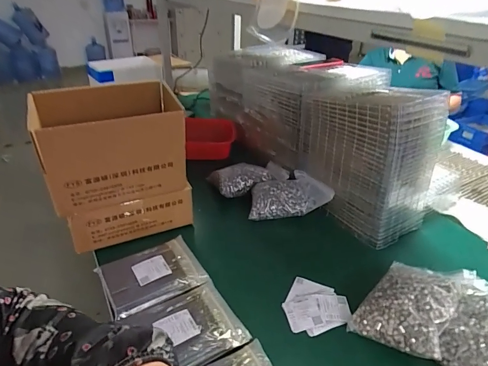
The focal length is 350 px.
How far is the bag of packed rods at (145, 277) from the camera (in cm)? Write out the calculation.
Edges: (104, 295), (196, 258)
Real size ~ 19.1 cm
Size in the image = sqrt((196 - 104)**2 + (295 - 258)**2) = 99 px
Depth = focal length * real size / size in the image = 350 * 19.1 / 99 = 67.5 cm
